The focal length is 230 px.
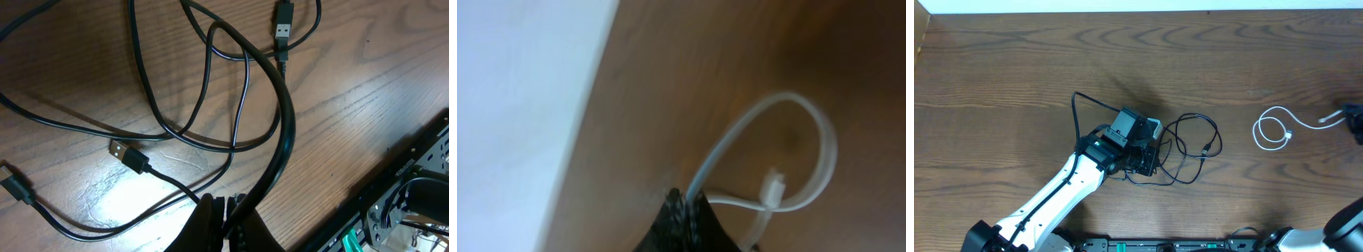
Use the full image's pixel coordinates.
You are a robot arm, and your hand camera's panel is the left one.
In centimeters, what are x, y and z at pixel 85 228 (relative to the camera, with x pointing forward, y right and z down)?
(16.5, -10.3, 7.5)

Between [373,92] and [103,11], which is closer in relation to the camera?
[103,11]

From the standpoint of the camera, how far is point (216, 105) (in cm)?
20.0

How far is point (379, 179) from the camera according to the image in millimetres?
323

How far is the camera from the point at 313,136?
0.261 meters

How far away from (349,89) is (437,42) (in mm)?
226

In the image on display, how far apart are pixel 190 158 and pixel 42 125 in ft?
0.345

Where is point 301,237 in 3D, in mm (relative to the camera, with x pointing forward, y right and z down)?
(275, 91, 135)

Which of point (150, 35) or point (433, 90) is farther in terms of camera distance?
point (433, 90)

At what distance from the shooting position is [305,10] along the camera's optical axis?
0.231 metres

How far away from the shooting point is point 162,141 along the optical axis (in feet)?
0.598

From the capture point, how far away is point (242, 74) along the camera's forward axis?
0.208 metres

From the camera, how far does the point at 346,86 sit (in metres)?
0.276

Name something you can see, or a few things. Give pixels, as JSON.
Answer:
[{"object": "black cable", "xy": [285, 119]}]

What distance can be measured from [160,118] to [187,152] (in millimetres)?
38

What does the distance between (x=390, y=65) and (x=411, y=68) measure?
0.058 m

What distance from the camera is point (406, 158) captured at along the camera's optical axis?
341 millimetres

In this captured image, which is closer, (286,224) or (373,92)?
(286,224)
